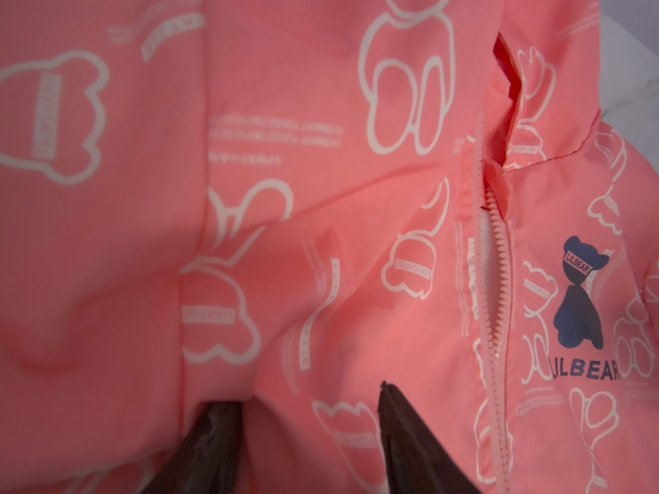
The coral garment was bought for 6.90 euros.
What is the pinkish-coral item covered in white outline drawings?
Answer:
A zip-up jacket
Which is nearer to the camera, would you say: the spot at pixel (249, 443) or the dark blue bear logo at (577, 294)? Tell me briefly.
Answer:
Closer: the spot at pixel (249, 443)
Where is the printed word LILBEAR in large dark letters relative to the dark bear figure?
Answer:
The large dark lettering is just below the bear figure.
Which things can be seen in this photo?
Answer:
A coral jacket and dark gripper fingertips
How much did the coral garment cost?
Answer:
The coral garment cost 6.90 euros.
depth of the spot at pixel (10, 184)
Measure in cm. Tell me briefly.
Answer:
The camera is 6.3 cm from the spot at pixel (10, 184).
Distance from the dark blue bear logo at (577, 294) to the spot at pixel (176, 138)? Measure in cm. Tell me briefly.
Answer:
It comes to 27.1 cm.
